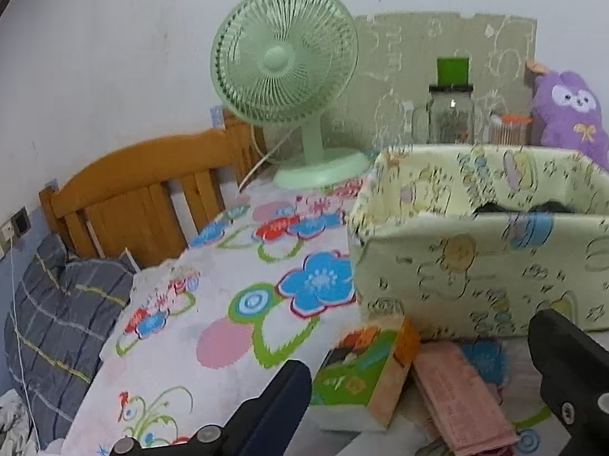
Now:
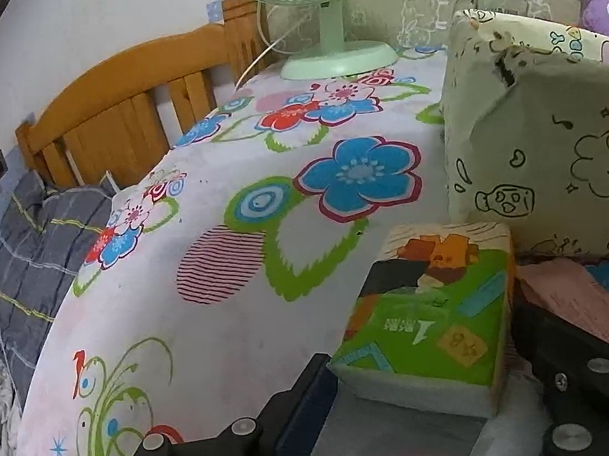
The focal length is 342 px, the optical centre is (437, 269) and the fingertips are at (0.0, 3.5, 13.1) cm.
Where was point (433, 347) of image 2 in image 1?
[342, 388]
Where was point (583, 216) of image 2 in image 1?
[444, 312]
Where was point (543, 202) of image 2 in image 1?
[410, 306]
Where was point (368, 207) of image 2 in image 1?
[321, 308]
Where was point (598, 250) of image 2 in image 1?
[469, 333]
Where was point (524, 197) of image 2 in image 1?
[395, 305]
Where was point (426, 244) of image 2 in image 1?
[356, 335]
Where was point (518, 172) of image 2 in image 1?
[386, 291]
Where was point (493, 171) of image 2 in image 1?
[372, 291]
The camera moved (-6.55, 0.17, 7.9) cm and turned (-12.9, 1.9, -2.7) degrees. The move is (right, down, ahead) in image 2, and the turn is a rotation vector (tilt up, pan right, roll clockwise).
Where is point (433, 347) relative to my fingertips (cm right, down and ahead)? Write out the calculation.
Same point in image 1: (342, 388)
Lens distortion: too large to triangulate
Depth by eye: about 9.9 cm
Right of the camera = (x - centre x) * depth / focal length = (433 - 437) * 9.9 / 342 = -0.1 cm
Down from the camera = (y - centre y) * depth / focal length = (347 - 269) * 9.9 / 342 = 2.3 cm
Offset = (right, down, depth) - fingertips = (-0.1, 2.3, 9.9) - (0.0, 3.5, 13.1) = (-0.1, -1.2, -3.2) cm
Is that point where the fingertips would close? no
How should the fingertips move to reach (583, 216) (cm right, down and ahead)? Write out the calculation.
Same point in image 1: (444, 312)
Lens distortion: too large to triangulate
Depth by eye: about 13.5 cm
Right of the camera: about 6.2 cm
Down from the camera: about -2.3 cm
Offset = (right, down, depth) - fingertips = (6.2, -2.3, 13.5) - (0.0, 3.5, 13.1) = (6.2, -5.8, 0.4) cm
Is that point where the fingertips would close? no
